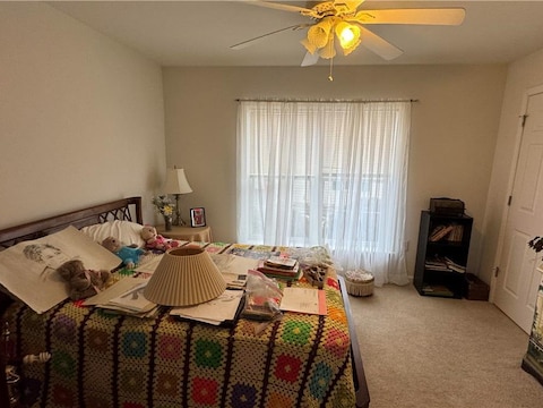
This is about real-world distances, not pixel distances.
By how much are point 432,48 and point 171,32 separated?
7.47 ft

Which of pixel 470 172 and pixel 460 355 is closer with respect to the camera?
pixel 460 355

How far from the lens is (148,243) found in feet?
8.29

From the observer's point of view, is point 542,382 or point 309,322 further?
point 542,382

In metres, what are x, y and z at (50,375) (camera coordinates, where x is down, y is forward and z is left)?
(0.88, 1.54, 1.13)

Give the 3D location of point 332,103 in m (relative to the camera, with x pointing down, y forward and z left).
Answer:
(-1.12, 3.27, -0.69)

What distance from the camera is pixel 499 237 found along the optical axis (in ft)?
9.63

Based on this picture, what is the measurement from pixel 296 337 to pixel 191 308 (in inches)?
22.1

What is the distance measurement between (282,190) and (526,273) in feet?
8.15

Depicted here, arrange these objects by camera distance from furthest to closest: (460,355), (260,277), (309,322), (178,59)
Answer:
1. (178,59)
2. (460,355)
3. (260,277)
4. (309,322)

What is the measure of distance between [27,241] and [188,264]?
3.70 ft

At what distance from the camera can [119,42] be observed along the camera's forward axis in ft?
8.87

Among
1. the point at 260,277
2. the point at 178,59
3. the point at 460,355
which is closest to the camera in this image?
the point at 260,277

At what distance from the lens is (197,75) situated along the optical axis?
344 cm

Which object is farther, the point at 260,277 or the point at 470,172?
the point at 470,172

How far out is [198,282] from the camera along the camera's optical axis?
1.42m

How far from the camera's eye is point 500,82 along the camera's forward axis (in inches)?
118

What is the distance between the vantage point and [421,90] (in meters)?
3.13

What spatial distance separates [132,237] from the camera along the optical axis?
2.46 meters

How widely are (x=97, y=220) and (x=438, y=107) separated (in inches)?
140

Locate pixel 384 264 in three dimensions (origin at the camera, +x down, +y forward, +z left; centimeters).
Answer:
(71, 342, -133)

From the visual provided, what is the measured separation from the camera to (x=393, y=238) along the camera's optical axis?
3.40 meters

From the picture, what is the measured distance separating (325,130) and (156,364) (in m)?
2.73
